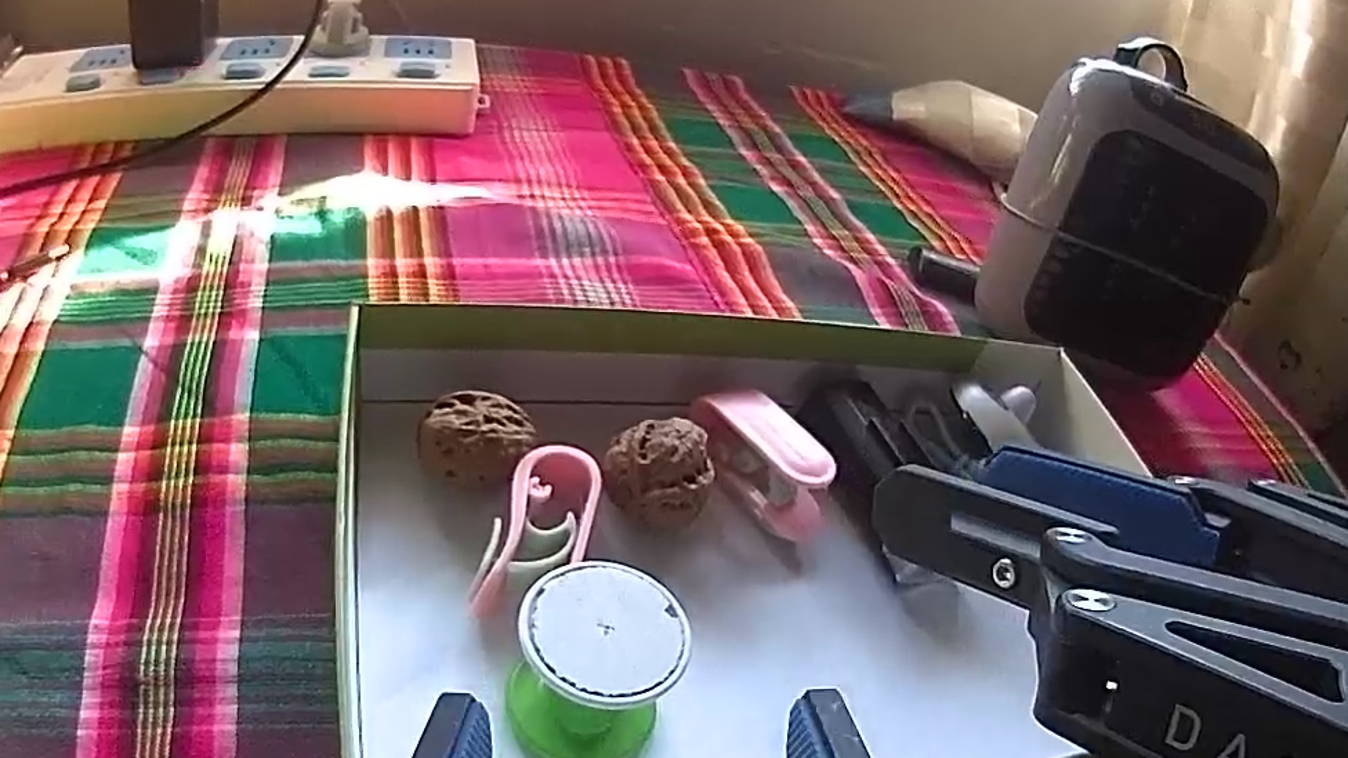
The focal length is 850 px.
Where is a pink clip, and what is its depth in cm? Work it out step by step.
Position in the image: (769, 459)
Edge pixels: (706, 396), (822, 518)
Span in pixels = sqrt((822 - 706)^2 + (518 - 396)^2) = 168 px
Real span: about 4.7 cm
Depth = focal length * real span / span in pixels = 850 * 4.7 / 168 = 23.8 cm
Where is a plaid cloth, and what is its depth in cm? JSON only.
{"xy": [32, 657], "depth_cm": 16.1}
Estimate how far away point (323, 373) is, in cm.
24.1
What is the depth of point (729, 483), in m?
0.243
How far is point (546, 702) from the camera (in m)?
0.176
